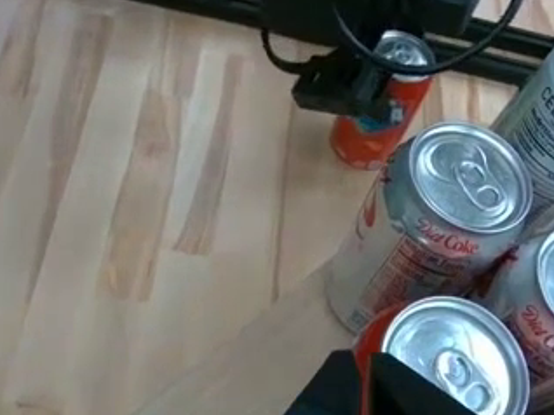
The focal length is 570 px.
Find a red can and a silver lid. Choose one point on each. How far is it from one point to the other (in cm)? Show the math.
Red can: at (364, 138), depth ≈ 50.6 cm
Silver lid: at (450, 340), depth ≈ 19.4 cm
Difference in the image plane ≈ 14.9 cm
Depth difference = 50.6 − 19.4 = 31.2 cm
Total distance = √(difference in the image plane² + depth difference²) = √(14.9² + 31.2²) = 34.6 cm
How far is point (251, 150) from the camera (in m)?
0.53
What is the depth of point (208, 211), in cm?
49.5
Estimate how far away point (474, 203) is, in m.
0.22
